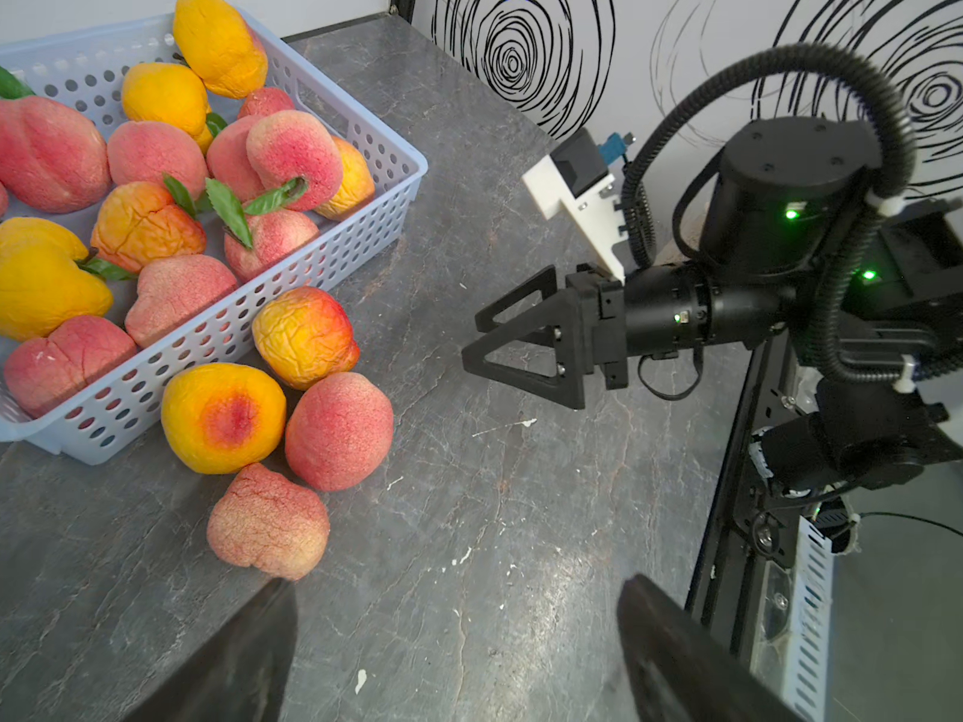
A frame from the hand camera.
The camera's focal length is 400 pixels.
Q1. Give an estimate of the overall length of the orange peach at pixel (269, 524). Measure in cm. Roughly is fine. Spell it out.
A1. seven centimetres

